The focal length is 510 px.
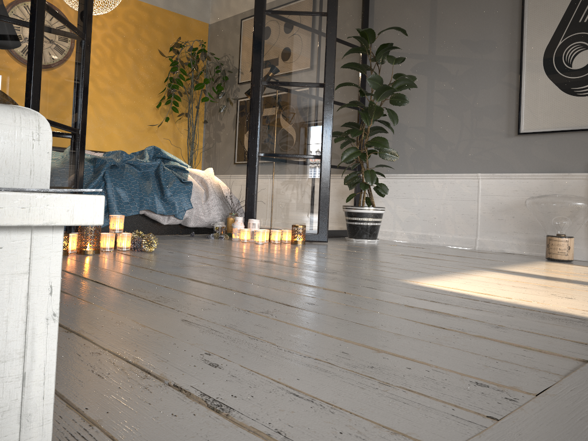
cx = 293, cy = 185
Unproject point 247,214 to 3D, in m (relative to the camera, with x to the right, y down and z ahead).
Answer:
(-0.36, 0.22, 3.88)

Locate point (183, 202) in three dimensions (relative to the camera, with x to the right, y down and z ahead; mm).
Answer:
(-841, 127, 3867)

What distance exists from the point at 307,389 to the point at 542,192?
3337mm

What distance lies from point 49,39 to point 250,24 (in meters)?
3.89

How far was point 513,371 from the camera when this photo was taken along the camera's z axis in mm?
1021

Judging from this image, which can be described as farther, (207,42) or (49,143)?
(207,42)

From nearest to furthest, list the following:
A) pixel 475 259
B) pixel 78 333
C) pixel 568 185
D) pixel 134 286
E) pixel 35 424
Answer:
pixel 35 424, pixel 78 333, pixel 134 286, pixel 475 259, pixel 568 185

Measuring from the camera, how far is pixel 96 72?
5.74m

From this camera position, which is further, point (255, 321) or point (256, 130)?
point (256, 130)

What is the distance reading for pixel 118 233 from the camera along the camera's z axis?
275 cm

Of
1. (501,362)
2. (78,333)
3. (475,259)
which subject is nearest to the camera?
(501,362)

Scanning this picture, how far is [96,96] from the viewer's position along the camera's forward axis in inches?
226

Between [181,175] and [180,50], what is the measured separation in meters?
2.43

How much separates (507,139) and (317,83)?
151 cm

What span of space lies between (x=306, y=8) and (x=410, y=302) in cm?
287

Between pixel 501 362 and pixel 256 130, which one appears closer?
pixel 501 362

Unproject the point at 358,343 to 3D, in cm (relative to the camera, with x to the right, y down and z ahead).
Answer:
(15, 36, 117)

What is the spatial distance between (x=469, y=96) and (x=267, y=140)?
1687mm

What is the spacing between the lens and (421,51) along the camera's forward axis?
4467mm

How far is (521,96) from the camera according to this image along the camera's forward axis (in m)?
3.80

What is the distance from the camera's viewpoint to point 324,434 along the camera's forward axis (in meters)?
0.70

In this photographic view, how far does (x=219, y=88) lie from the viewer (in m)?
5.99

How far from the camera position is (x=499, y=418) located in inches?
31.1
